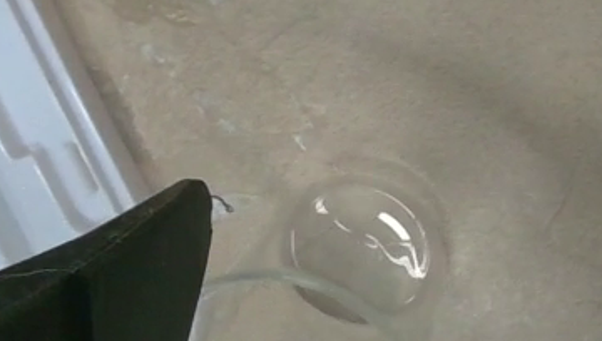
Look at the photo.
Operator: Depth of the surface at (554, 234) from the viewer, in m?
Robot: roughly 0.197 m
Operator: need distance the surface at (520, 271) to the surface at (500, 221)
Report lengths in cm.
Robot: roughly 1.6 cm
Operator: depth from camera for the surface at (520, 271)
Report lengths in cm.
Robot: roughly 20.3 cm
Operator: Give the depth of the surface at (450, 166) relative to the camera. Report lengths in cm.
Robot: roughly 19.9 cm
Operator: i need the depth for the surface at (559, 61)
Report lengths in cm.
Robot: roughly 18.1 cm
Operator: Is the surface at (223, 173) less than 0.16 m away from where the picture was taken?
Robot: no
